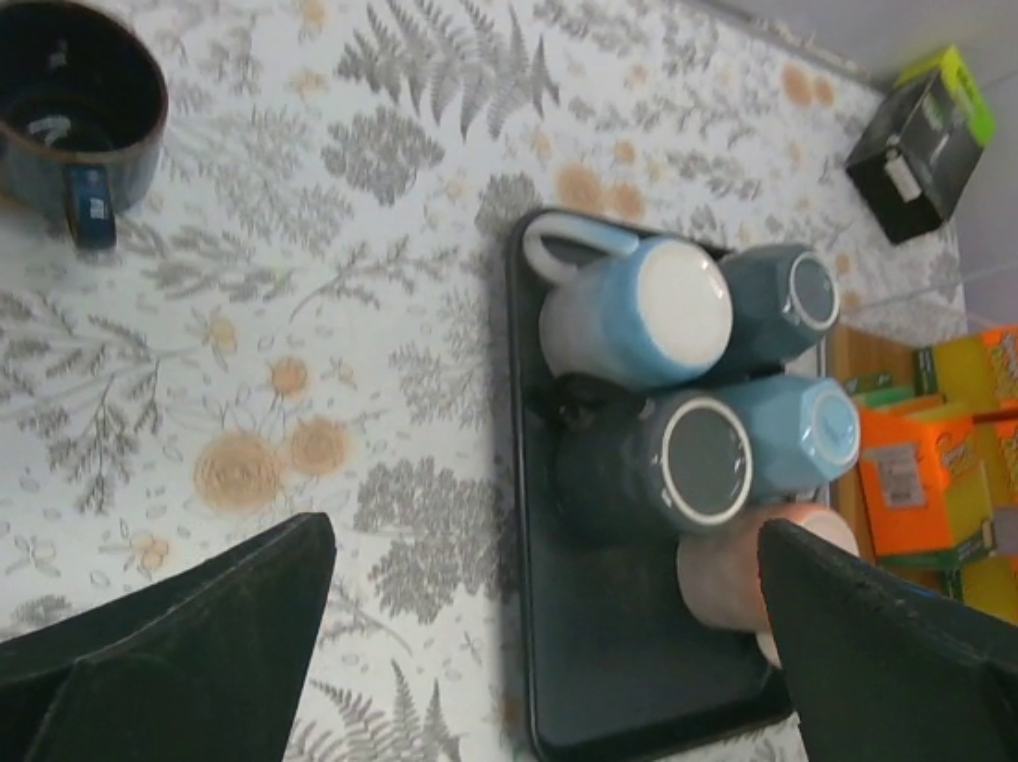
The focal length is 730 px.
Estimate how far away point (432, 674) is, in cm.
39.5
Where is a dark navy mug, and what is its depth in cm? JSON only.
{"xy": [65, 104], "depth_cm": 31.4}
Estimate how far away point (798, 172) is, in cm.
63.0
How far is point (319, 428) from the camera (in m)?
0.377
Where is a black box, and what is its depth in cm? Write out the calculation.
Pixel: (917, 130)
Edges: (875, 115), (971, 175)
Size in pixels = sqrt((971 - 875)^2 + (175 - 115)^2) = 113 px
Actual size: about 10.9 cm
Depth = focal length * actual size / size in pixels = 730 * 10.9 / 113 = 70.4 cm
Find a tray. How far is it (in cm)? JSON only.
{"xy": [528, 603], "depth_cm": 40.6}
